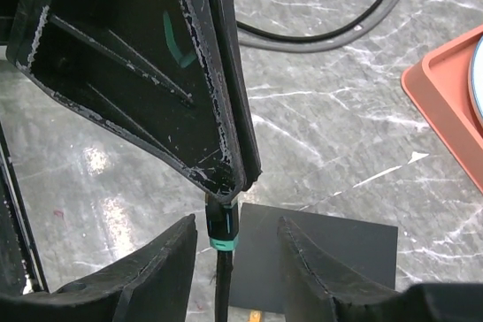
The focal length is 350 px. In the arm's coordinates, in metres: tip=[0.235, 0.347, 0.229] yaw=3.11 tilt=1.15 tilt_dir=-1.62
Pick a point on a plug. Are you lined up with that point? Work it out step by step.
Plug: pixel (222, 228)
Where the gripper would land if it went straight down: (234, 225)
Offset right in the image: about -0.005 m
Offset up in the image: about -0.002 m
Image right, in the arm's axes = (cos(yaw), sin(yaw)) = (cos(3.11), sin(3.11)) = (-1.000, 0.032)
Image up, in the arm's axes = (-sin(yaw), cos(yaw)) = (-0.032, -1.000)
Move = offset right * image right + offset up * image up = -0.005 * (-1.000, 0.032) + (-0.002) * (-0.032, -1.000) = (0.005, 0.002) m
New position = tip + move = (0.235, 0.347) + (0.005, 0.002) = (0.240, 0.349) m
Distance to move = sqrt(0.005^2 + 0.002^2) = 0.005 m
Lined up (within 0.02 m)? 0.005 < 0.02, so yes
